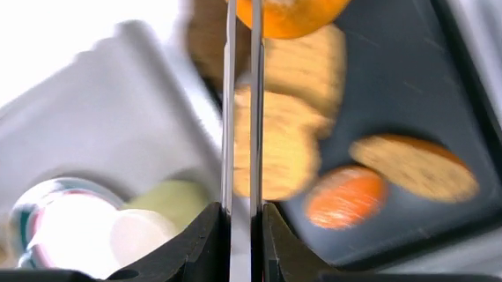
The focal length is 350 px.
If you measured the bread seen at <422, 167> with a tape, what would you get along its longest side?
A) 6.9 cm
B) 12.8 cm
B) 12.8 cm
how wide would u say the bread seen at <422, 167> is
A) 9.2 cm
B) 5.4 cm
B) 5.4 cm
